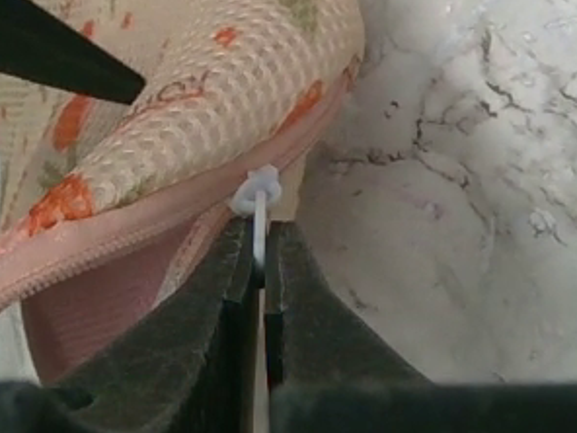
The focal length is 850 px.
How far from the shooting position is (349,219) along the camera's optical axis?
10.79 inches

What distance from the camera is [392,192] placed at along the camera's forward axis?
0.881 ft

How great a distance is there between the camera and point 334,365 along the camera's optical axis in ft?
0.277

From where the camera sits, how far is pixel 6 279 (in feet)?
0.407

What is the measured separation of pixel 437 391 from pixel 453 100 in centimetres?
23.8

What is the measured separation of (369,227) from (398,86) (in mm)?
47

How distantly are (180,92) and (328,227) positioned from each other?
13.8 cm

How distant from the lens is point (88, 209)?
4.95 inches

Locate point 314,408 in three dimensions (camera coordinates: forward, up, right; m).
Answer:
(0.035, -0.008, 0.001)

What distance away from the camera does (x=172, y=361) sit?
0.086m

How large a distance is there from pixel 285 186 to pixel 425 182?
11.8 cm

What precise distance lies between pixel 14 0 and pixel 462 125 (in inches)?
5.92

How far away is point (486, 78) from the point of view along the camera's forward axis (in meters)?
0.260

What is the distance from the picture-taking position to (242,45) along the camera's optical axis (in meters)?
0.151

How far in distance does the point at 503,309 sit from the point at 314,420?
222mm

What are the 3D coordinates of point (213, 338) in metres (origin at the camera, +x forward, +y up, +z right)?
(0.093, -0.013, -0.008)

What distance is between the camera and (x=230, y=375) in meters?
0.082

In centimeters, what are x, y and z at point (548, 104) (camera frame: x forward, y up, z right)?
(24.9, 3.4, 7.8)
